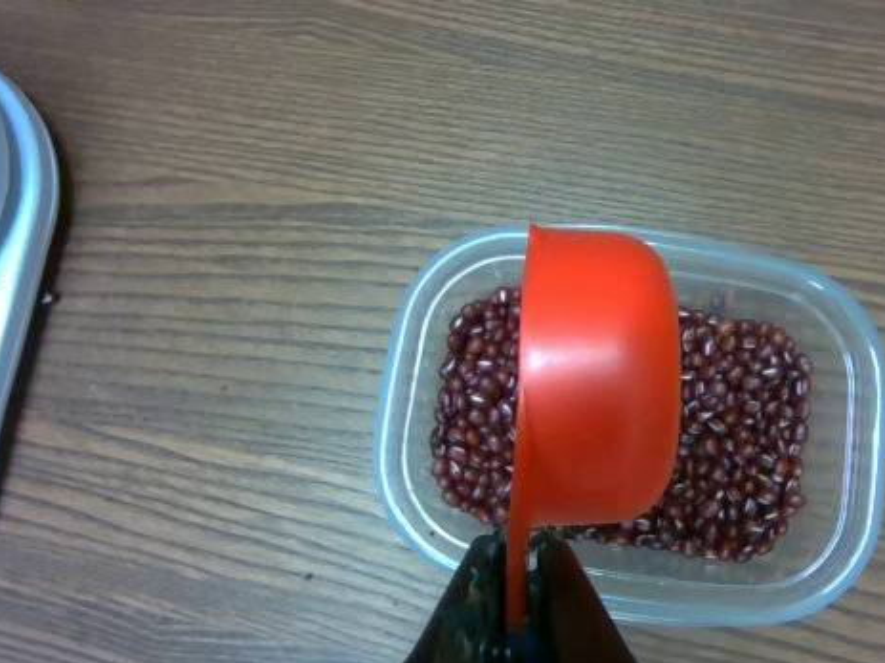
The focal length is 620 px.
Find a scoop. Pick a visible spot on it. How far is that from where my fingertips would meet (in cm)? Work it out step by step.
Where the fingertips would meet: pixel (534, 568), depth ≈ 9.5 cm
Scoop: pixel (599, 407), depth ≈ 10.3 cm
Ahead = object depth - fingertip depth = 10.3 - 9.5 = 0.8 cm
Right of the fingertips ≈ 1.1 cm
Down from the fingertips ≈ -2.4 cm
Straight-line distance = √(ahead² + right² + down²) = √(0.8² + 1.1² + (-2.4)²) = 2.8 cm
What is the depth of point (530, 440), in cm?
10.4
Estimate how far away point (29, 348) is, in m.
0.281
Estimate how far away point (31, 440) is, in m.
0.274
